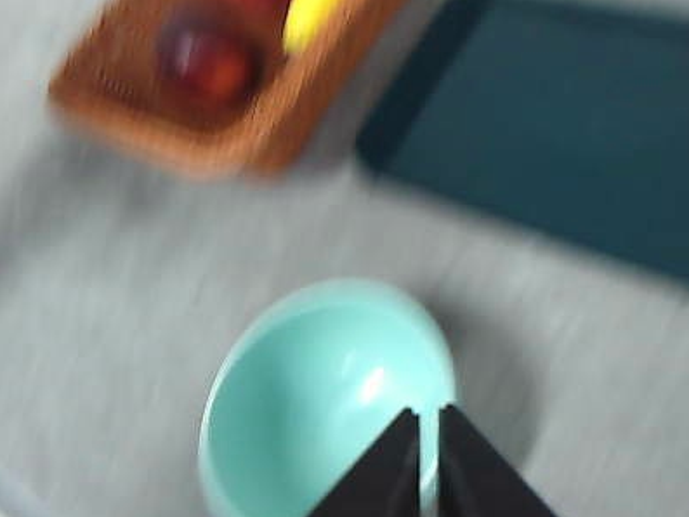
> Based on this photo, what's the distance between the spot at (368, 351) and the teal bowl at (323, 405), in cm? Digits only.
3.7
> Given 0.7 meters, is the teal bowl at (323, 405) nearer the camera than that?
Yes
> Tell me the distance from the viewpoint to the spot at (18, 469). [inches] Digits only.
18.6
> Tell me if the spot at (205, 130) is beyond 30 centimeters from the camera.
Yes
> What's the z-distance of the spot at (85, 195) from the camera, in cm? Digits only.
56.2
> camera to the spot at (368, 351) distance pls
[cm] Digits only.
40.2
